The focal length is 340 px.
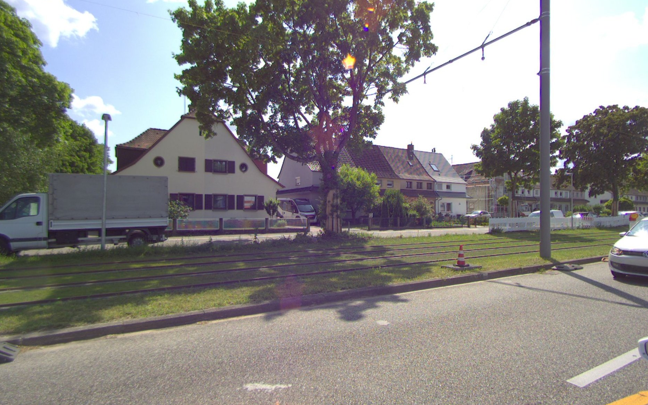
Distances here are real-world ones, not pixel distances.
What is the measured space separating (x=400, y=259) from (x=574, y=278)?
4.30 metres

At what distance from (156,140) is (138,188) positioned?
14599mm

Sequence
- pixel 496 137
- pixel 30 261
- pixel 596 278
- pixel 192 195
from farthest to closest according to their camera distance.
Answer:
pixel 192 195
pixel 496 137
pixel 30 261
pixel 596 278

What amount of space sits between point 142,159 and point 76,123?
61.8 ft

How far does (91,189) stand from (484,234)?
19615 mm

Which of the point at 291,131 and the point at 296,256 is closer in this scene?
the point at 296,256

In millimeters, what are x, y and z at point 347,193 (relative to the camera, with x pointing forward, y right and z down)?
(34213, 2365, -881)

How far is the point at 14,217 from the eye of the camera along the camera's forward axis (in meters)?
11.2

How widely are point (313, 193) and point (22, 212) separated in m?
27.6

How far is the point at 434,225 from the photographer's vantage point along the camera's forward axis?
32342 millimetres

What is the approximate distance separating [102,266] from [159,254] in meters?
2.30

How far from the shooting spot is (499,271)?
8.57 metres

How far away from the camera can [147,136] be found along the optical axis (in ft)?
93.1

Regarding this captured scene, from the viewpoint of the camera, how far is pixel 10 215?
11.3m

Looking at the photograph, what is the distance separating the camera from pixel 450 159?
205 ft

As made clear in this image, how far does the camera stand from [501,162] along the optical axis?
25360 millimetres

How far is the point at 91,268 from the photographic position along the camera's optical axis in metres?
8.57

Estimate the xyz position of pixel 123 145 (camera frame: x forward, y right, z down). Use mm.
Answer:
(26211, -15375, -4236)

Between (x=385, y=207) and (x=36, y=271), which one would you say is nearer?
(x=36, y=271)

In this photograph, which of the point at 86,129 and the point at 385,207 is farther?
the point at 86,129

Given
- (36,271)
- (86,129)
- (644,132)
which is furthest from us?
(86,129)

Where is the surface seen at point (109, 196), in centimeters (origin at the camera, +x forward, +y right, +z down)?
(1260, -790, -20)

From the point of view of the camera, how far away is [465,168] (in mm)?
58474
